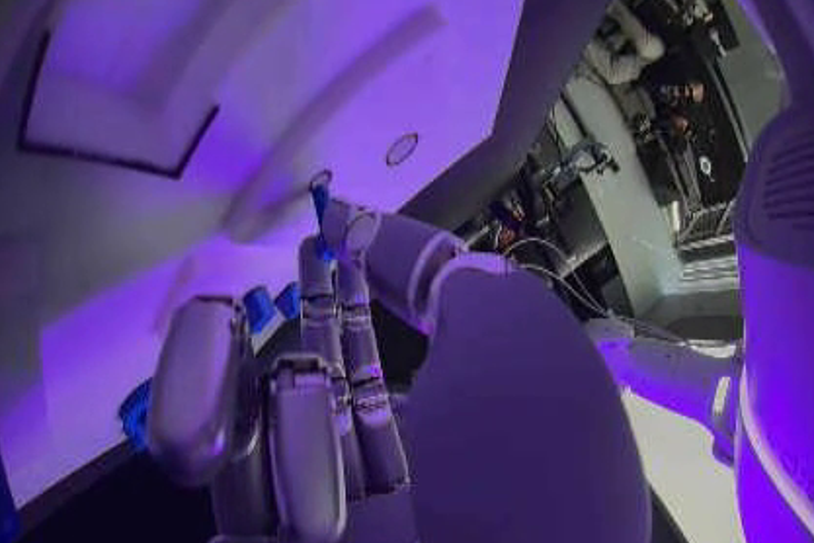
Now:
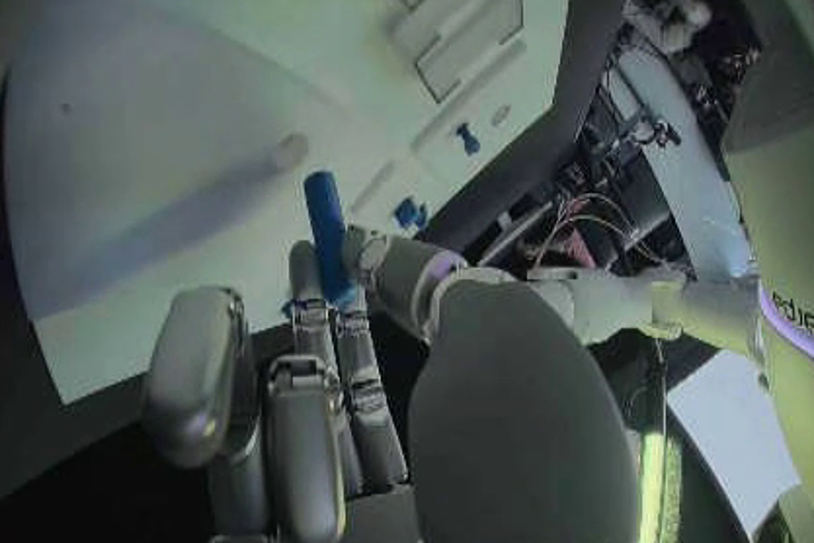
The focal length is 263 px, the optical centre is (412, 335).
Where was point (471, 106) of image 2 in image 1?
[331, 144]
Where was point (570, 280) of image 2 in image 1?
hidden
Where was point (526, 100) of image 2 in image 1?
[451, 126]
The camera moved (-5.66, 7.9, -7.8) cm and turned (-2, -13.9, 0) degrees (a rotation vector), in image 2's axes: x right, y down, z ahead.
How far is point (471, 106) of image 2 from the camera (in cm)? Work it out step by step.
Match in image 1: (331, 144)
Lens distortion: too large to triangulate
Depth: about 17.6 cm
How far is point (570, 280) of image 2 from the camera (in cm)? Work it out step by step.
Match in image 1: hidden, so can't triangulate
Depth: about 37.5 cm
